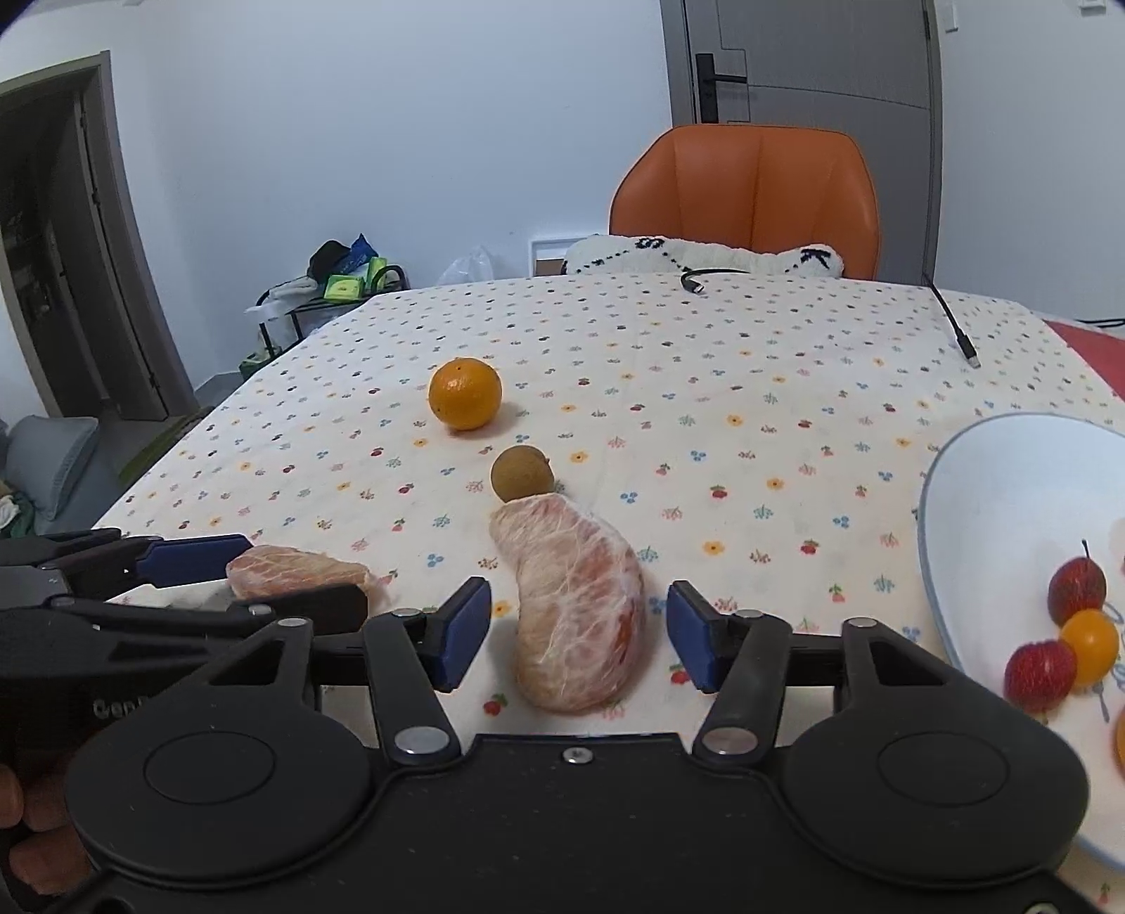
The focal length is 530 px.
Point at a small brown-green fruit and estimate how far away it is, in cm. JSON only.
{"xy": [522, 472], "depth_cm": 20.6}
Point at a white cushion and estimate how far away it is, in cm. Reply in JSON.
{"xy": [702, 255], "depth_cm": 76.8}
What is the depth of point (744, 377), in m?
0.290
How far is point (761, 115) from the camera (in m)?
1.253
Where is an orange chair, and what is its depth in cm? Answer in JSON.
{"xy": [749, 202], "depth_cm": 78.8}
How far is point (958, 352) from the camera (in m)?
0.301
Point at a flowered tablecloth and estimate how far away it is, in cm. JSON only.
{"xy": [739, 395], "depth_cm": 26.8}
